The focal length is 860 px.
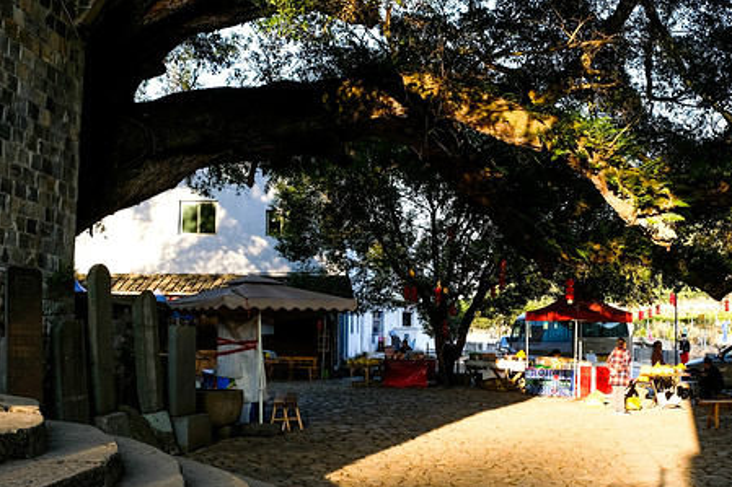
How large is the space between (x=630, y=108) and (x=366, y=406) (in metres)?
8.80

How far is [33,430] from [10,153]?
17.9 feet

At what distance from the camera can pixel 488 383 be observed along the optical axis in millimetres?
23716

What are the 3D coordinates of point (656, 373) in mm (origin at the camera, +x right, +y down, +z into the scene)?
(6387, 2877, 18568)

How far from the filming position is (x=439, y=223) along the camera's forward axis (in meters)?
25.0

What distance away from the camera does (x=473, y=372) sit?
25.0 m

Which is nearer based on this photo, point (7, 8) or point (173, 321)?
point (7, 8)

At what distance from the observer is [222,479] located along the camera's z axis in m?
6.14

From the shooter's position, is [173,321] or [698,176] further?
[173,321]

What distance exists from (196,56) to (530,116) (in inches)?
319

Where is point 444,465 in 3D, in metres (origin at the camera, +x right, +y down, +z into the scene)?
(0.92, 2.60, 10.12)

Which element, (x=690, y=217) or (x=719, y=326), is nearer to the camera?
(x=690, y=217)

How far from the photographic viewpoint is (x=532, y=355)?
29.6 m

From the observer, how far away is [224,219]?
96.4ft

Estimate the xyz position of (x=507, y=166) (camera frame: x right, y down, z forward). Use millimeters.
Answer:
(2054, -1109, 12352)

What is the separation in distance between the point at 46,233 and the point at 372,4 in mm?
4578

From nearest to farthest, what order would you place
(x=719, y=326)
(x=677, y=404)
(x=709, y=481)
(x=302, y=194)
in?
(x=709, y=481), (x=677, y=404), (x=302, y=194), (x=719, y=326)

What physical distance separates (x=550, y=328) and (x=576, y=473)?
21.9 m

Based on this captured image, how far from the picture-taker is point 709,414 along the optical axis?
16410mm

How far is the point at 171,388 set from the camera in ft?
37.3

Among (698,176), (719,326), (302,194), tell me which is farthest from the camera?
(719,326)

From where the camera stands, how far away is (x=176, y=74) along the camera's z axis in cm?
1984

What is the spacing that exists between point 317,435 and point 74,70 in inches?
238
